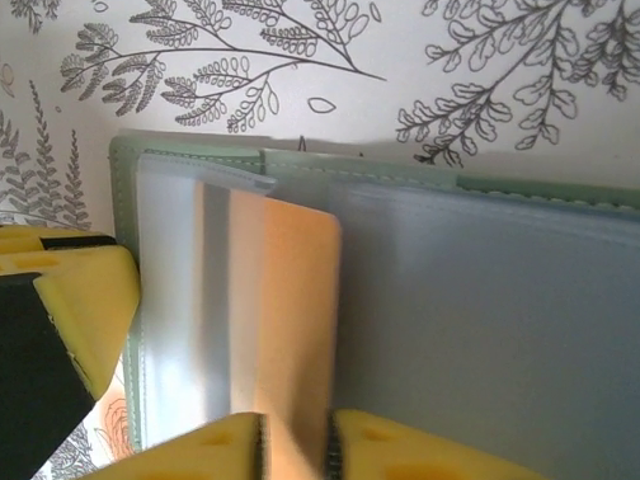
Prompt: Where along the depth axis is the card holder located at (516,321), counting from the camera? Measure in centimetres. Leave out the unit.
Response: 8.5

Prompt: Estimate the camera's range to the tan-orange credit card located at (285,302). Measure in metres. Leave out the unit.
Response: 0.099

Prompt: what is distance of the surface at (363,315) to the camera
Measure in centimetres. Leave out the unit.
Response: 10.2

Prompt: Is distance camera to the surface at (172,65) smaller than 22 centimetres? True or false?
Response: True

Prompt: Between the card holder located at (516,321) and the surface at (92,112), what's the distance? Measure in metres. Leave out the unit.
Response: 0.130

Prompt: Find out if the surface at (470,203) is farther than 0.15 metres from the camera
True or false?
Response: False

